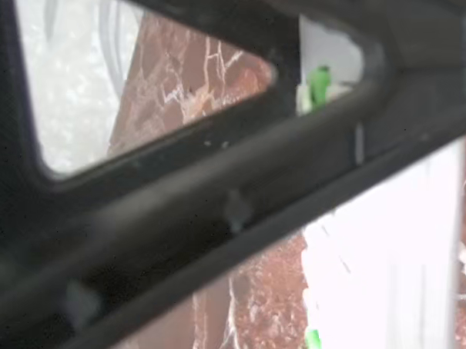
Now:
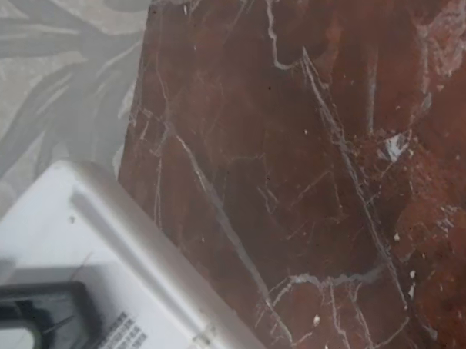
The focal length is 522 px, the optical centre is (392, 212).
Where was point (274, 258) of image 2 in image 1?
hidden
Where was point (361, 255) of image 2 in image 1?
out of view
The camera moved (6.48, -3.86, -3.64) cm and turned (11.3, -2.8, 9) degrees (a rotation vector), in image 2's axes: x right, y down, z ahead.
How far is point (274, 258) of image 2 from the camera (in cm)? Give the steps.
In image 1: hidden, so can't triangulate
Depth by eye ~ 25.7 cm
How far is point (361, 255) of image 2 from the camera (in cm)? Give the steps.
In image 1: out of view, so can't triangulate
Depth by eye ~ 20.8 cm
